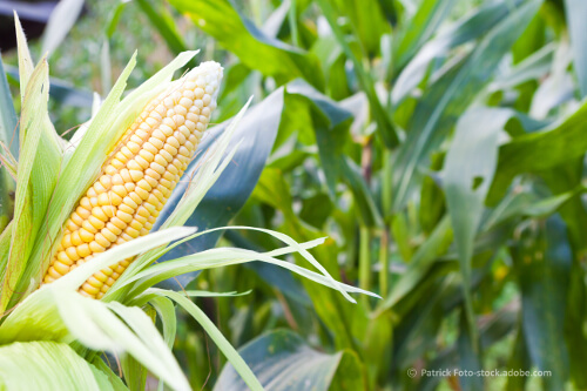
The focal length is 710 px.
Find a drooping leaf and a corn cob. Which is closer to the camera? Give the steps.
Drooping leaf: pixel (230, 179), depth ≈ 53.7 cm
Corn cob: pixel (137, 176), depth ≈ 43.1 cm
Comparison: 43.1 < 53.7
Closer to the camera: corn cob
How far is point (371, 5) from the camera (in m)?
0.75
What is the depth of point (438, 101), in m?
0.77
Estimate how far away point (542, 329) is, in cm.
77.9
